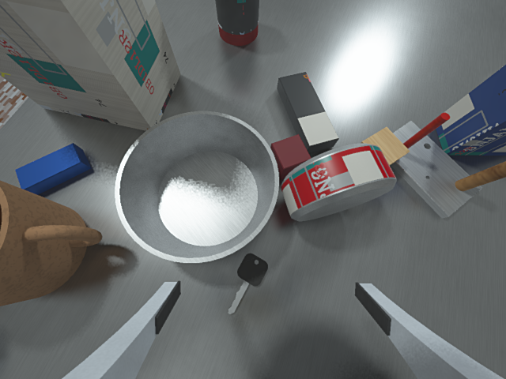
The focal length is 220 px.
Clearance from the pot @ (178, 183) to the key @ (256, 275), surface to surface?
16mm
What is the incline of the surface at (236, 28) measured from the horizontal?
90°
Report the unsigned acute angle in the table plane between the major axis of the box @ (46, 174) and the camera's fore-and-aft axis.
53°
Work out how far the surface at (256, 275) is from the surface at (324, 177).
109mm
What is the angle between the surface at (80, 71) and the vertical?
0°
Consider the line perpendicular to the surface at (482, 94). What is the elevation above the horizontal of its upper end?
0°
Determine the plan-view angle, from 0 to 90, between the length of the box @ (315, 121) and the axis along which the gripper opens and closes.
72°
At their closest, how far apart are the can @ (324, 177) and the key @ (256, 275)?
47mm
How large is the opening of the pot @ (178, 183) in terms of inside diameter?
122mm
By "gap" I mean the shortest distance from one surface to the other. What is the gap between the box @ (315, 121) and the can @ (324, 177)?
36mm
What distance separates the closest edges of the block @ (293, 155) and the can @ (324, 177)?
14mm
